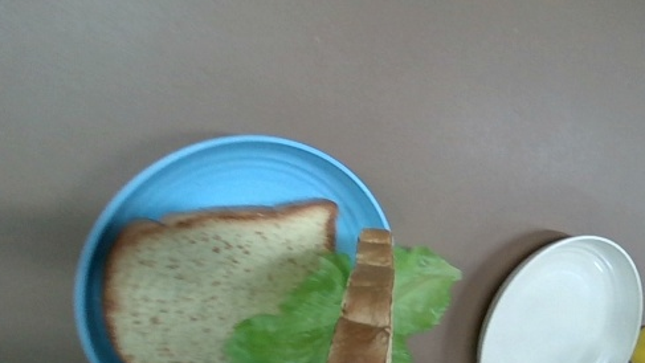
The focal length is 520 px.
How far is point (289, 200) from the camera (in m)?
0.34
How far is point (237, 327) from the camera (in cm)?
32.9
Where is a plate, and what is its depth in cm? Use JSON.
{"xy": [562, 322], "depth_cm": 50.2}
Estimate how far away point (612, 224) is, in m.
0.51
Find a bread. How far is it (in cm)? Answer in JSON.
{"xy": [191, 273], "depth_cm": 31.0}
